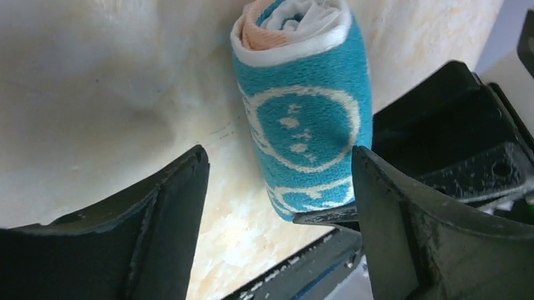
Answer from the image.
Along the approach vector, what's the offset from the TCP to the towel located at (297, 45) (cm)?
approx. 1.6 cm

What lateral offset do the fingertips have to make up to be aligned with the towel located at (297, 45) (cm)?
0.7 cm to the right

